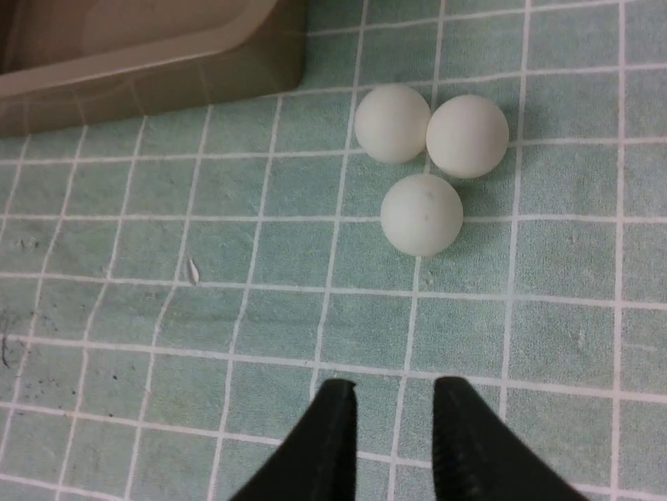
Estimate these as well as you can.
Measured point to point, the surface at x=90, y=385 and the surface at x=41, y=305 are 7.1 centimeters apart.
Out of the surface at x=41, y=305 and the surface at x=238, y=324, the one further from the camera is the surface at x=41, y=305.
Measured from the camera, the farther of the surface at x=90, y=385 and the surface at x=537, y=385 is the surface at x=90, y=385.
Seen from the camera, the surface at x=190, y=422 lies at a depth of 35.0 centimeters.
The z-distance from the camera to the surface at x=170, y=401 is 35.8 centimeters.
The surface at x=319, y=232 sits 35.4 centimeters from the camera.
